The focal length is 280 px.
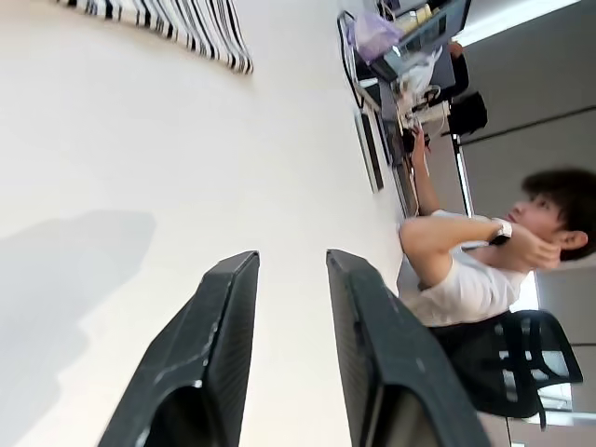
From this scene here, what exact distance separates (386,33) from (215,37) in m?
0.506

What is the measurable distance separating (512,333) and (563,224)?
353mm

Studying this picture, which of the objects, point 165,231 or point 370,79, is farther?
point 370,79

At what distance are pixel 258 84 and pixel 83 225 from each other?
20.1 centimetres

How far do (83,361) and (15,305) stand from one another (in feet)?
0.106

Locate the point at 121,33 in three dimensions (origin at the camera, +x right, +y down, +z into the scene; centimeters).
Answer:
(-9.5, -11.2, 15.2)

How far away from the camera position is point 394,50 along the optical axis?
2.024 feet

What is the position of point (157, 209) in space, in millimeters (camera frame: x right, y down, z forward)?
(-75, -17, 153)

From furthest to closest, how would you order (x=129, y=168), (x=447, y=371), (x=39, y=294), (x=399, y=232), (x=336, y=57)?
(x=399, y=232), (x=336, y=57), (x=129, y=168), (x=39, y=294), (x=447, y=371)

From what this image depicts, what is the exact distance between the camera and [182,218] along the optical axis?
0.166m

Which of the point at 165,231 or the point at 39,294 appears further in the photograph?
the point at 165,231

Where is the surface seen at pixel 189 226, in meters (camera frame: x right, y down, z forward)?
(-0.064, -0.008, 0.169)

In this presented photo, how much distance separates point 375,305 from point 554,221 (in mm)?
947

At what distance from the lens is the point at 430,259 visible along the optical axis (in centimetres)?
68.6

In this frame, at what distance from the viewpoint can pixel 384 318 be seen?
0.203 ft

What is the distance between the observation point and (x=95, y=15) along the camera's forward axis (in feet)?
0.463

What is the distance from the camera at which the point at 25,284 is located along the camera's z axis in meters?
0.102

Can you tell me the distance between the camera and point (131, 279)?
0.135 metres

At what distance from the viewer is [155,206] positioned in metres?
0.153

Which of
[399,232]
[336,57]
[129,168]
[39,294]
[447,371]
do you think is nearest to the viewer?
[447,371]

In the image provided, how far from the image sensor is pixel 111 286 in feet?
0.416

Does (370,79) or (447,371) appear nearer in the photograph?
(447,371)

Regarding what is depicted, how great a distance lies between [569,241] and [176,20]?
3.172 ft
